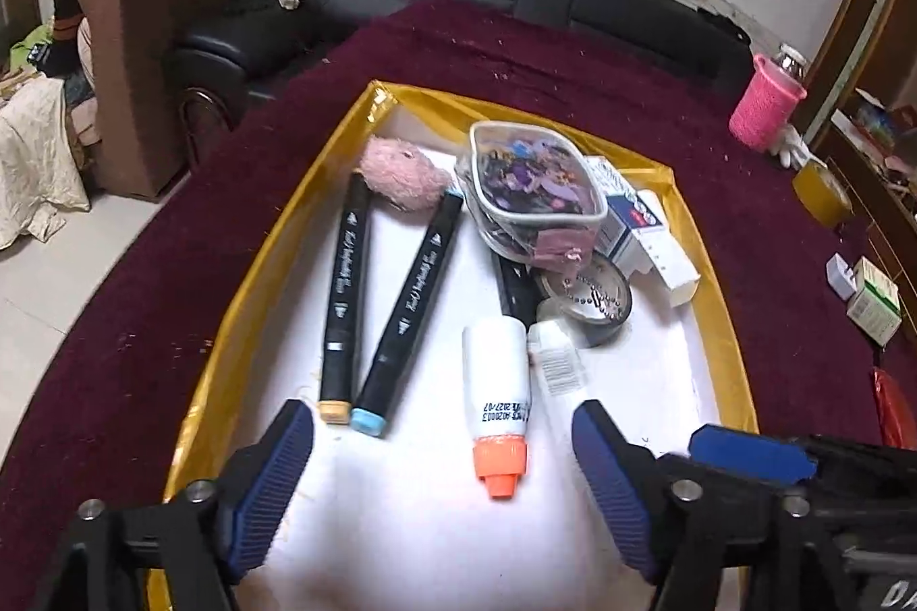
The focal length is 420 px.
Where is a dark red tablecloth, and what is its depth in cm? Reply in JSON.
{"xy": [128, 354], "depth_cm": 14.6}
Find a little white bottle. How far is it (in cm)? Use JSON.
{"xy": [496, 378], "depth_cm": 15.3}
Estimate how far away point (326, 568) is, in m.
0.12
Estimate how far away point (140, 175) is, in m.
1.06
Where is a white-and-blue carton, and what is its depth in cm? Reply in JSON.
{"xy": [645, 232], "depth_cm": 21.4}
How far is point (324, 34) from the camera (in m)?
1.20
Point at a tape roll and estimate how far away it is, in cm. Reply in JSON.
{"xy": [586, 303], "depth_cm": 19.5}
